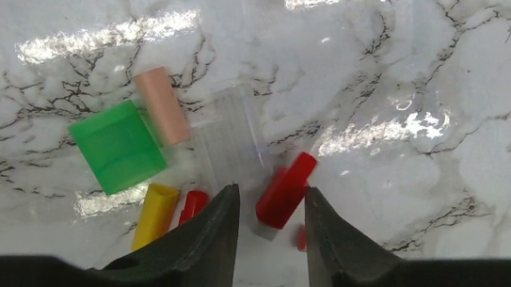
the larger red cap at pixel (286, 190) offset from fingertips along pointing direction - 6mm.
fingers to the pink cap at pixel (162, 105) forward along the approach axis - 24mm.
lateral gap from the jaws to the green cap at pixel (117, 147) - Left by 59mm.
the pink cap at pixel (162, 105) left-right offset from the jaws - Left by 43mm.
required lateral move for the yellow cap at pixel (155, 214) - Left.
forward distance from the gripper tips along the gripper's axis to the green cap at pixel (117, 147) - 9mm.
